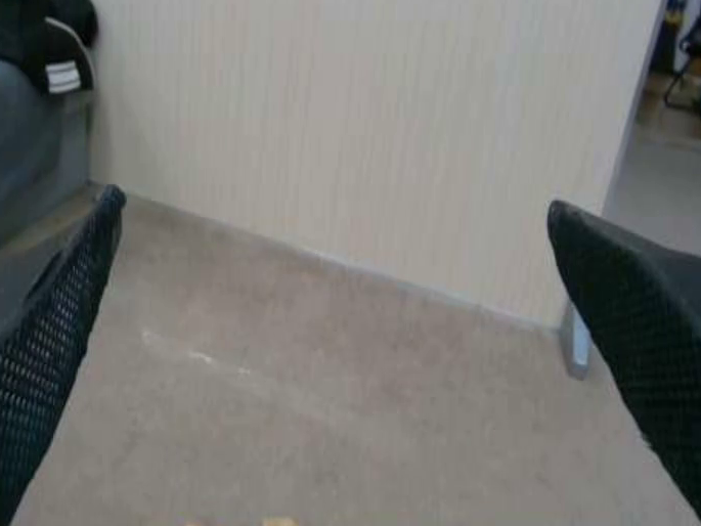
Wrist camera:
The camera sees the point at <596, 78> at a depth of 105.1 centimetres.
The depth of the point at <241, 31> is 111.0 centimetres.
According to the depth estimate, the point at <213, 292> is 102.7 centimetres from the camera.
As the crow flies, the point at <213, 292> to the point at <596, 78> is 84.8 centimetres.
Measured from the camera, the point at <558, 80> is 106.0 centimetres away.
